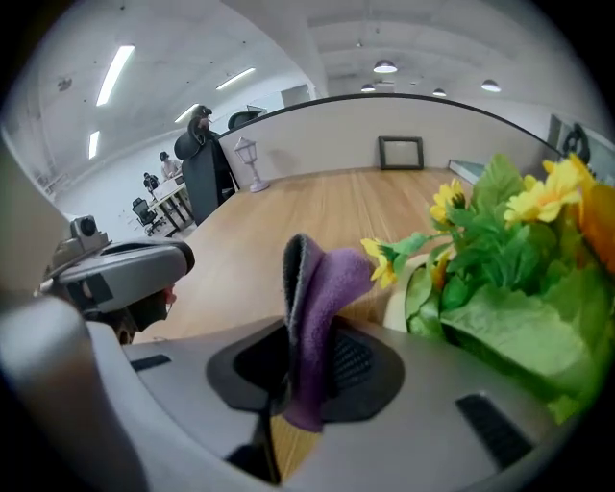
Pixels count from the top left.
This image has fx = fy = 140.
Q: How far does the camera sit from point x=301, y=178? Give it in metres.
A: I'd say 0.501m.
Q: How far does the camera sit from point x=327, y=130? Give it in metres.
A: I'd say 0.409m.
Q: How far does the camera sit from point x=381, y=134? Give it in metres.
A: I'd say 0.378m.
Q: How far does the camera sit from point x=352, y=148? Give it in metres.
A: I'd say 0.435m.
